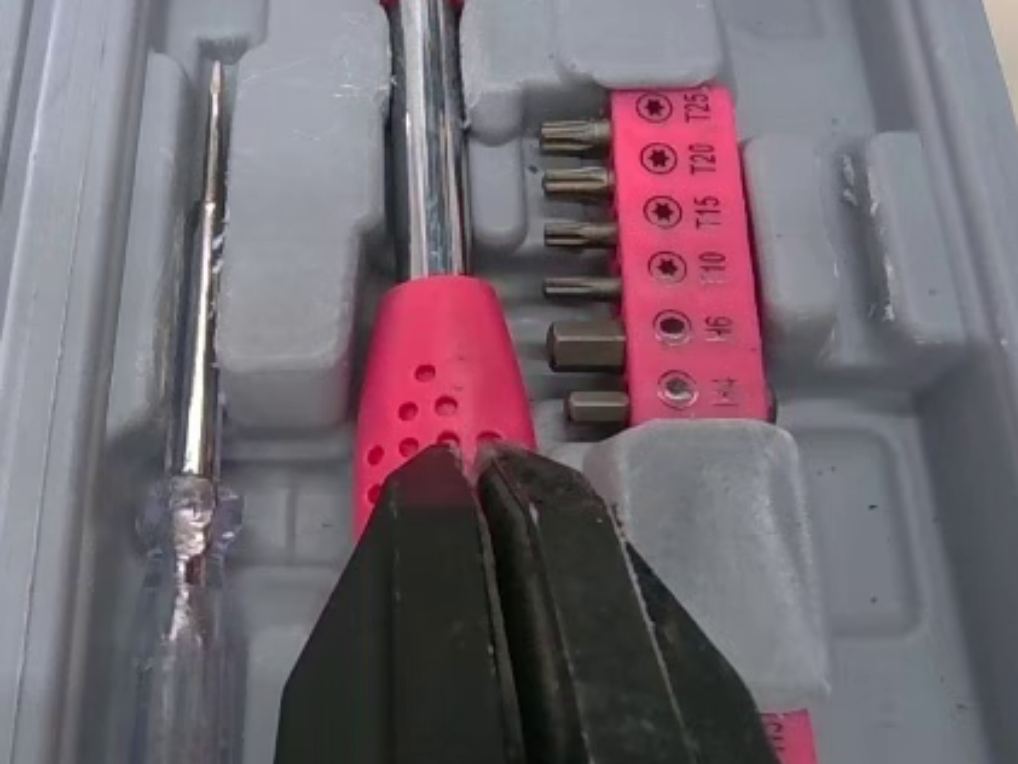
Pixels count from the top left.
Q: So how far away from us is the pink bit rack in this picture (millimetres)?
A: 115
Q: How wide is the pink bit rack where the fingers would close on it (millimetres)?
A: 16
Q: How far into the scene is the pink-handled hammer, counting from the camera (millimetres)?
A: 124
Q: What's the distance between the pink-handled hammer and the pink bit rack (millimetres)?
A: 31
